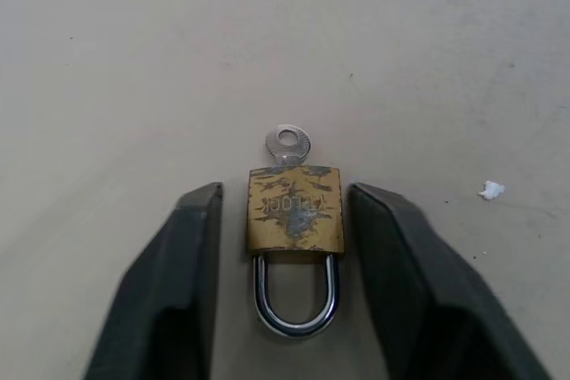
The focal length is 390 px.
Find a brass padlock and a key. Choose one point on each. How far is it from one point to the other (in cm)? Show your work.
Brass padlock: at (294, 210), depth: about 9.7 cm
Key: at (286, 146), depth: about 10.8 cm
Offset across the image: about 1.7 cm
Depth offset = 10.8 - 9.7 = 1.1 cm
Distance = sqrt(offset across the image^2 + depth offset^2) = sqrt(1.7^2 + 1.1^2) = 2.0 cm
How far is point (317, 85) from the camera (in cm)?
12.3
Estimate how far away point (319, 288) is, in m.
0.10
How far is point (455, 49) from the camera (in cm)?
12.6
